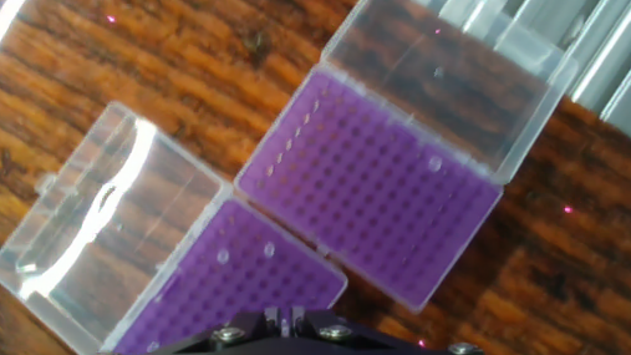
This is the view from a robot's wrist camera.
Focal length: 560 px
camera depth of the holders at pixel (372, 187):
12.0 in.
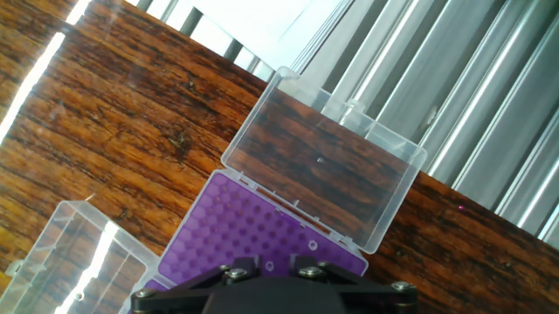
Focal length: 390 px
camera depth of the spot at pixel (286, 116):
12.2 in.
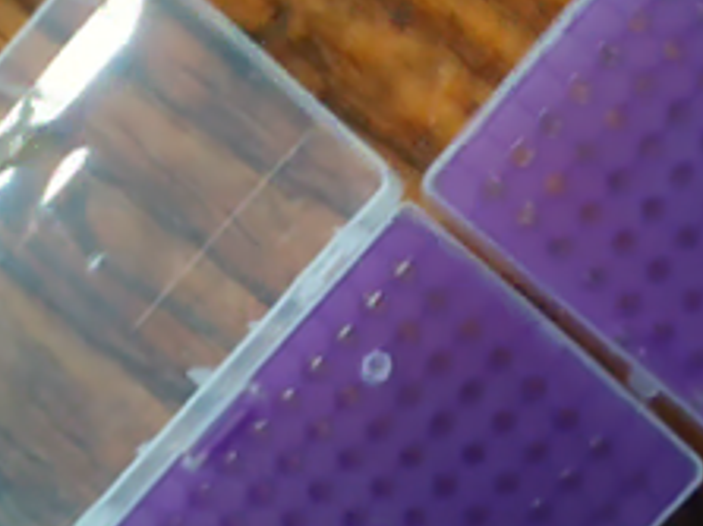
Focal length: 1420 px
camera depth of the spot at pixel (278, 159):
13.0 in.
